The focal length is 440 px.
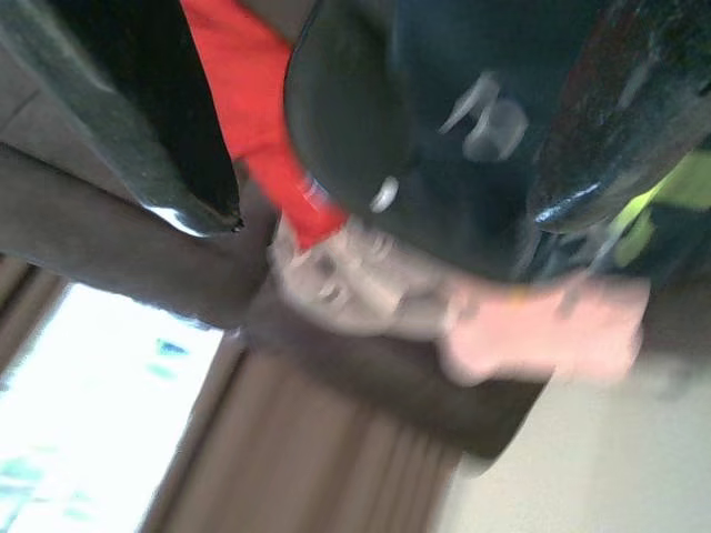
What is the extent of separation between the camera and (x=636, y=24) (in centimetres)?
6.1

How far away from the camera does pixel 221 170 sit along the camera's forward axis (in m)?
0.089

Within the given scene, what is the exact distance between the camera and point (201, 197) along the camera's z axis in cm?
8.1

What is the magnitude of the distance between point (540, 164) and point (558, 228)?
1.4cm

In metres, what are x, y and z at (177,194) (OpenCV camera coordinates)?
(-0.031, -0.013, 0.077)

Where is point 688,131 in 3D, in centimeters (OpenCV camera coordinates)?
(4.8, -2.0, 6.3)

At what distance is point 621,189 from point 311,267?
2.668ft

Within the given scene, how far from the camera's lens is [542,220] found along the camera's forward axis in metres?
0.096

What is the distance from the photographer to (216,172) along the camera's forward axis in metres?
0.087

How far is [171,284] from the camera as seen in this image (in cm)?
94.5

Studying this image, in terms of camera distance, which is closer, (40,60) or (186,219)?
(40,60)

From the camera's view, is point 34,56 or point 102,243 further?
point 102,243

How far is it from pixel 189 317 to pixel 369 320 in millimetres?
404

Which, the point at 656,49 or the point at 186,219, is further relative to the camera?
the point at 186,219

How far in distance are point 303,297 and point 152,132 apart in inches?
32.77

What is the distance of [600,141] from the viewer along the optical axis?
7.2cm

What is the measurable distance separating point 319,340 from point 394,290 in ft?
0.805

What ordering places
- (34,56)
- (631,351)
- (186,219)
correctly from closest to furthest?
(34,56)
(186,219)
(631,351)

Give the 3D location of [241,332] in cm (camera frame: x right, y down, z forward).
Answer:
(-25.0, 13.8, 100.1)

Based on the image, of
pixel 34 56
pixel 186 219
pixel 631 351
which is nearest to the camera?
pixel 34 56

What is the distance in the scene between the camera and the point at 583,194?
0.268 ft

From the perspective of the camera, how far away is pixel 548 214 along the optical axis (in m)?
0.094

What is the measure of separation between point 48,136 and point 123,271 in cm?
29.7
